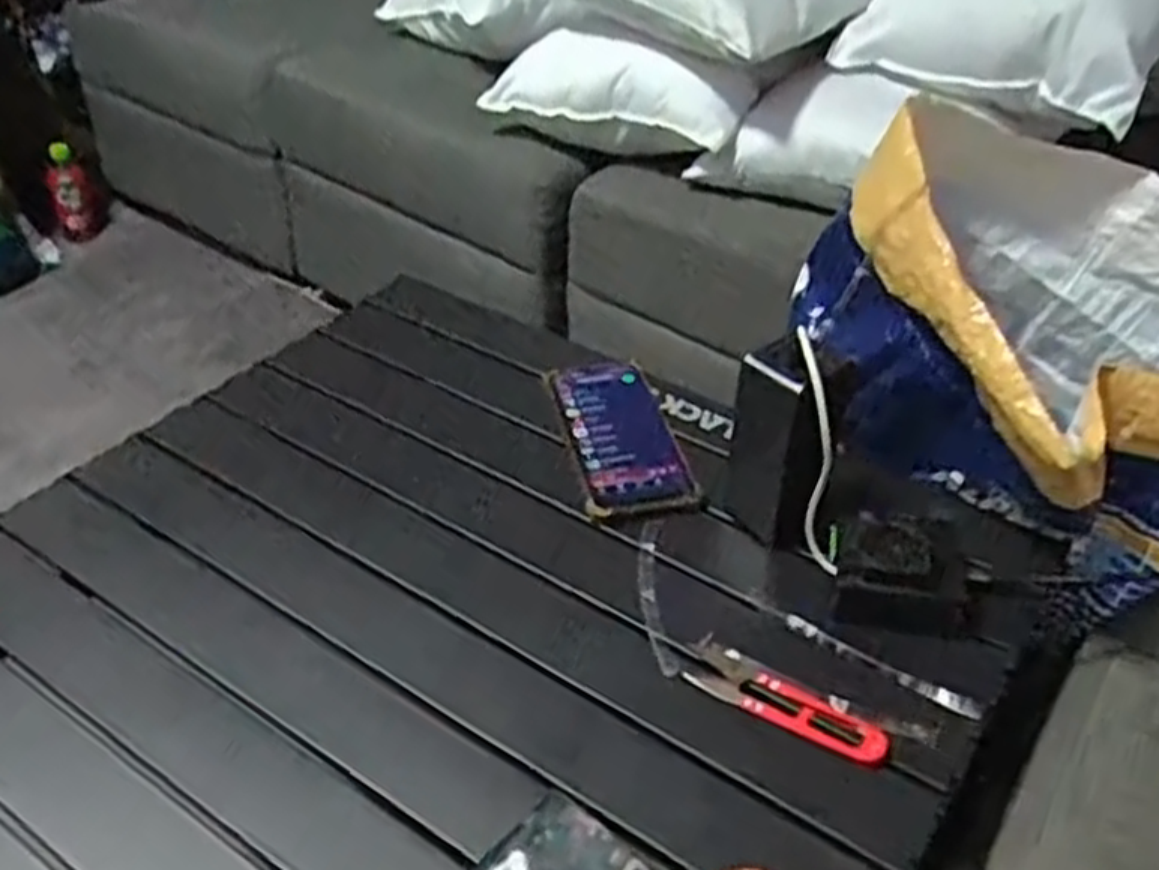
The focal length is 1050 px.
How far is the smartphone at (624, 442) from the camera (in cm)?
77.2
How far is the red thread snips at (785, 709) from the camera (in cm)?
59.1
